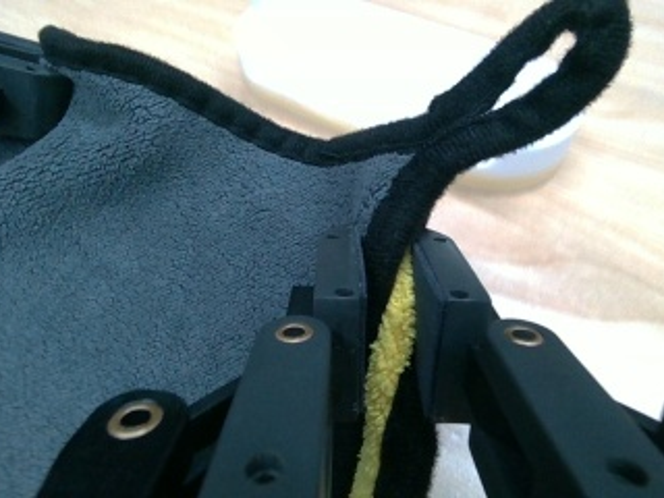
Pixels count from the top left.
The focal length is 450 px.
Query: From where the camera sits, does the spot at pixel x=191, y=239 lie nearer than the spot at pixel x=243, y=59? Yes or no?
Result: yes
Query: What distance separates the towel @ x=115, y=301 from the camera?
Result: It's about 5.2 in away.
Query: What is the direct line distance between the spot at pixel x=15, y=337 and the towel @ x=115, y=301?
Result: Straight line: 1.0 in.
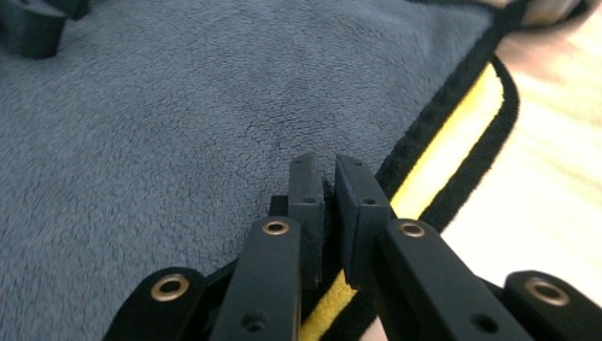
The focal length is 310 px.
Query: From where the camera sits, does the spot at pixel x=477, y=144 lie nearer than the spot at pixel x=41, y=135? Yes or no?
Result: no
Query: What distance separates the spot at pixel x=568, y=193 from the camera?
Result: It's about 4.8 in away.
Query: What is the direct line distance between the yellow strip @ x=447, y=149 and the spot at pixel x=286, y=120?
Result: Straight line: 2.7 in.
